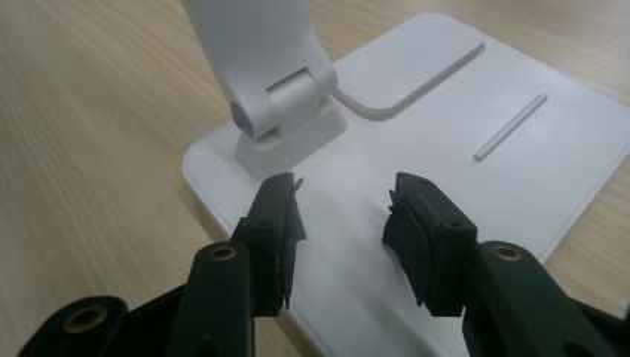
Is the distance from the camera to the point at x=452, y=149 greater than the distance to the point at x=159, y=101?
=> no
Depth comparison between the point at x=425, y=64 and the point at x=309, y=20: which is farther? Answer in a sentence.
=> Checking the point at x=425, y=64 against the point at x=309, y=20, the farther from the camera turns out to be the point at x=425, y=64.
please estimate depth for the point at x=161, y=341
Use cm. Answer in a sentence.
=> The camera sees the point at x=161, y=341 at a depth of 6.1 cm.
Out of the point at x=306, y=34 and the point at x=156, y=186, which one is the farther away? Answer in a sentence.
=> Given the point at x=306, y=34 and the point at x=156, y=186, the farther one from the lens is the point at x=156, y=186.
How far off is the point at x=306, y=34 from the point at x=425, y=64 (cm)? Answer in a sentence.
=> In the real scene, the point at x=425, y=64 and the point at x=306, y=34 are separated by 7.2 cm, point to point.
